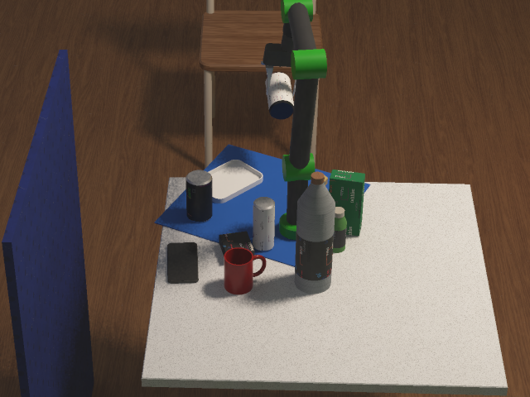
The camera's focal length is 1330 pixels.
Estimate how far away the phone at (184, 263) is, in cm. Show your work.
Physical size ≈ 7.2 cm
Endpoints: (167, 263), (197, 263)
Size in pixels = 197 − 167 = 30 px
Distance = focal length × physical size / size in pixels = 1330 × 7.2 / 30 = 319.2 cm
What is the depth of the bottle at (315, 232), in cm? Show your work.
Physical size ≈ 8.4 cm
Endpoints: (296, 231), (333, 233)
Size in pixels = √((333 − 296)² + (233 − 231)²) = 37 px
Distance = focal length × physical size / size in pixels = 1330 × 8.4 / 37 = 301.9 cm
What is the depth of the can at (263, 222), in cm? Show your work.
Physical size ≈ 13.9 cm
Endpoints: (263, 197), (263, 251)
Size in pixels = 251 − 197 = 54 px
Distance = focal length × physical size / size in pixels = 1330 × 13.9 / 54 = 342.4 cm
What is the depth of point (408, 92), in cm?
541.4
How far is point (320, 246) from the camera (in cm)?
307.4
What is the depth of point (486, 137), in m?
5.142
